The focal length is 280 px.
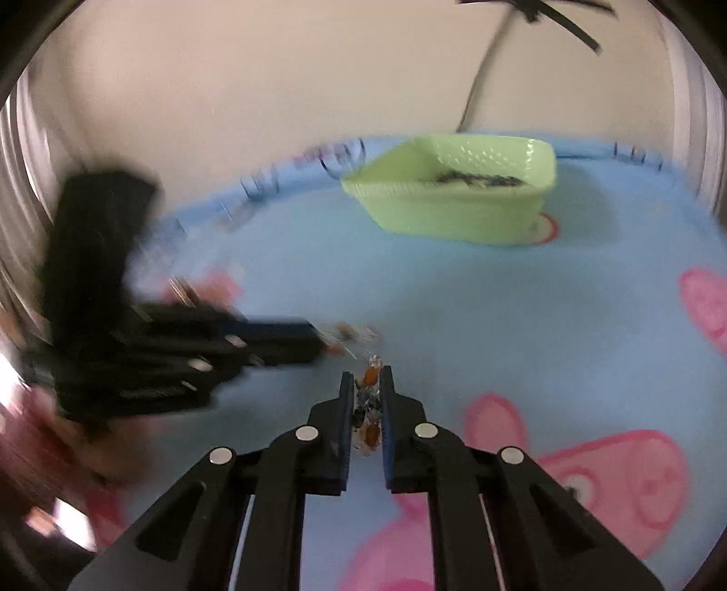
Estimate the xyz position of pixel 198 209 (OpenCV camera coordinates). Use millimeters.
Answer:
(-392, -235, 540)

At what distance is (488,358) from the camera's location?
14.1cm

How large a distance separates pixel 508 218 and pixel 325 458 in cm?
17.4

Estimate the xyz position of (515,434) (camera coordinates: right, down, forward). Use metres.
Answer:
(0.070, 0.058, 0.108)

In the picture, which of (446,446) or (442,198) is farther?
(442,198)

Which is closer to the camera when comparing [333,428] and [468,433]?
[333,428]

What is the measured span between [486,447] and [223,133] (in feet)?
1.884

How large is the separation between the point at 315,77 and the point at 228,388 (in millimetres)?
412

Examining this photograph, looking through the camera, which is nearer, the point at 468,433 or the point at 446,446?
the point at 446,446

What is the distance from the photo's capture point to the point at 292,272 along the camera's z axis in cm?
28.0

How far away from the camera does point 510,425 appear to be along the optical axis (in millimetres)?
112

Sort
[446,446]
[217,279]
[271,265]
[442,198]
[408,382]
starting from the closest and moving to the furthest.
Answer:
[446,446] < [408,382] < [442,198] < [271,265] < [217,279]

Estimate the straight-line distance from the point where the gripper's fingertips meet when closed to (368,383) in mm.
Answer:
8

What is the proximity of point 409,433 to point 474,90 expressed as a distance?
1.292ft

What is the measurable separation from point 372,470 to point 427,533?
0.044 m

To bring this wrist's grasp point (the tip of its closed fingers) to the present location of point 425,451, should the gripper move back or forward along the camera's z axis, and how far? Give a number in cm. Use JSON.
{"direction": "back", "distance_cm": 6.1}

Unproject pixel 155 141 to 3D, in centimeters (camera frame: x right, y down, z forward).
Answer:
(-47.6, -38.1, 40.8)

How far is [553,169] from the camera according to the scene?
0.502 feet

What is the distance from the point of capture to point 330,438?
78 millimetres

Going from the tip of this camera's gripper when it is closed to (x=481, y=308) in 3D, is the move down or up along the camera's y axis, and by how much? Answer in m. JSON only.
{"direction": "up", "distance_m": 0.037}

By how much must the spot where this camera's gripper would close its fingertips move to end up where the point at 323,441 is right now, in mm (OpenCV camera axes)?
(-14, 3, -52)

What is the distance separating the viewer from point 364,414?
11.0cm

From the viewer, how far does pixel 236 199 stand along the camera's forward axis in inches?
19.61

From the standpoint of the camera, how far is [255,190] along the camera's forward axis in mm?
470

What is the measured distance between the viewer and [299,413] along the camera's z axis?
0.161 m

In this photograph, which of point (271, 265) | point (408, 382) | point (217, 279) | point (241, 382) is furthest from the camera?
point (217, 279)

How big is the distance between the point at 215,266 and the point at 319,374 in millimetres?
323
